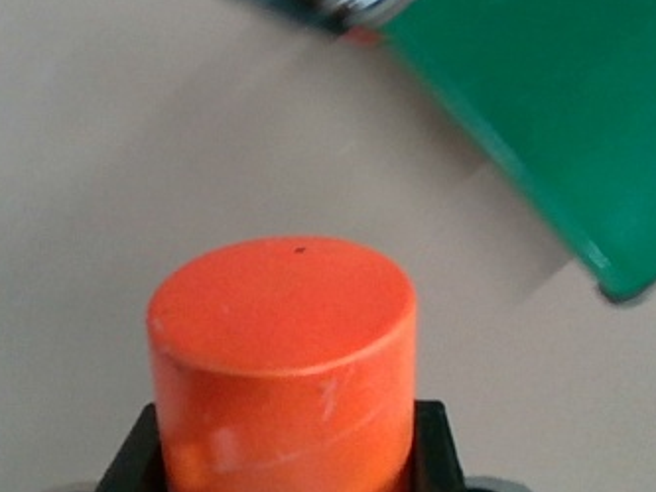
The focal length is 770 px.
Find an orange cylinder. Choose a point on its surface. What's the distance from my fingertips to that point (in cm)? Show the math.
Where the fingertips would meet: pixel (295, 442), depth ≈ 16.4 cm
Orange cylinder: pixel (282, 337), depth ≈ 11.6 cm
Ahead = object depth - fingertip depth = 11.6 - 16.4 = -4.8 cm
Right of the fingertips ≈ 0.1 cm
Down from the fingertips ≈ -3.4 cm
Total distance = √(ahead² + right² + down²) = √((-4.8)² + 0.1² + (-3.4)²) = 5.9 cm
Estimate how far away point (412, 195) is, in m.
0.340
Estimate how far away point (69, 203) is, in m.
0.311
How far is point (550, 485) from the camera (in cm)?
41.6
